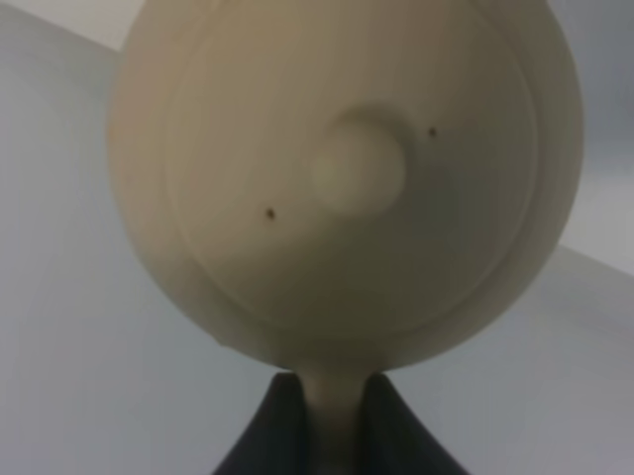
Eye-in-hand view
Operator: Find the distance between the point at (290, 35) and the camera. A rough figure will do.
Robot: Looks like 0.10 m.
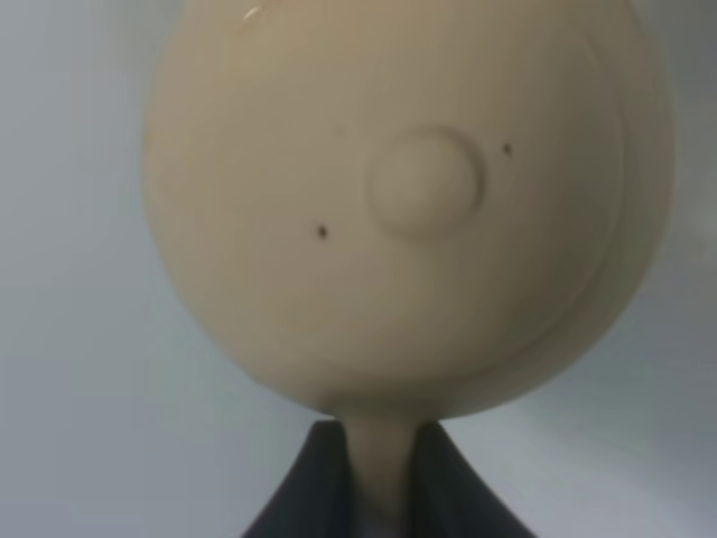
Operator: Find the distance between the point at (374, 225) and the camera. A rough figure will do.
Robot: Looks like 0.09 m.
